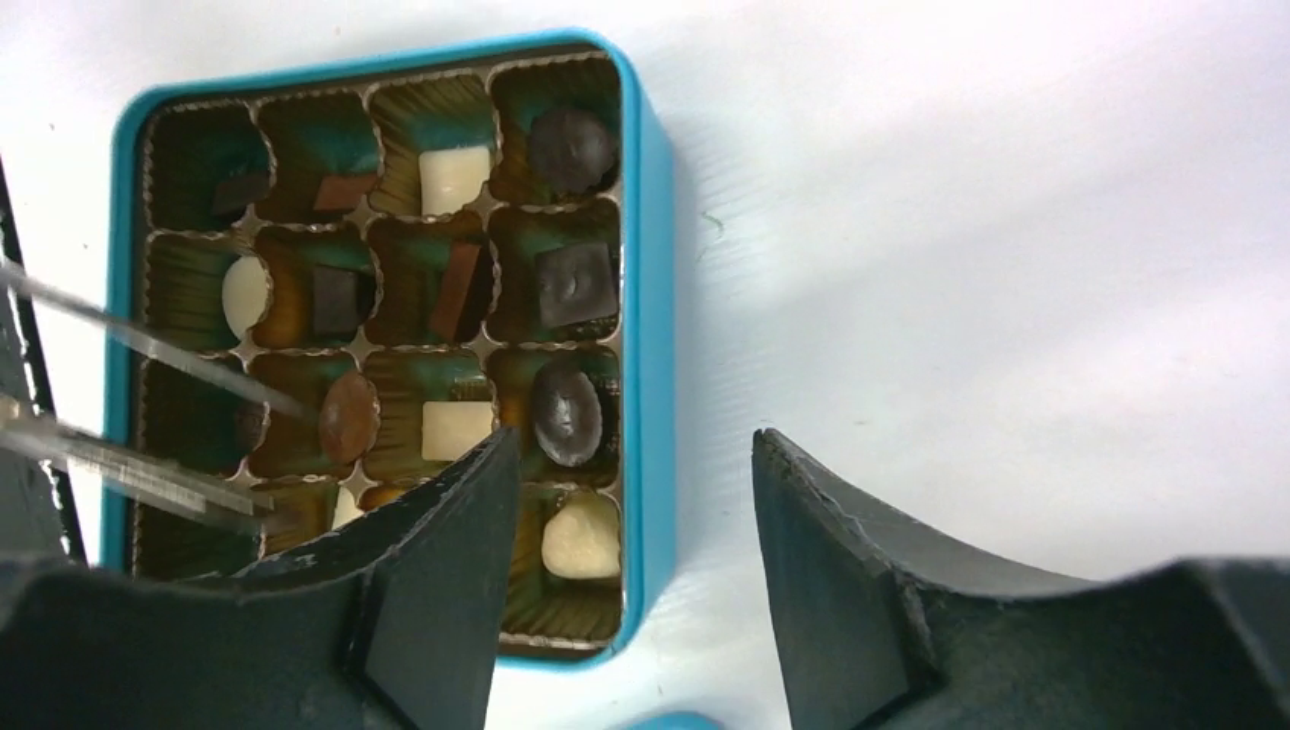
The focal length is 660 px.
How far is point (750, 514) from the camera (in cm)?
22.8
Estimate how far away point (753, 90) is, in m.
0.23
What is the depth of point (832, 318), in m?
0.23
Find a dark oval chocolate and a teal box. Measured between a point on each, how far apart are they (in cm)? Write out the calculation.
Dark oval chocolate: pixel (566, 402), depth ≈ 21.1 cm
Teal box: pixel (297, 125), depth ≈ 22.7 cm
Offset across the image ≈ 13.5 cm
Depth offset = 22.7 - 21.1 = 1.6 cm
Total distance = sqrt(offset across the image^2 + depth offset^2) = sqrt(13.5^2 + 1.6^2) = 13.6 cm
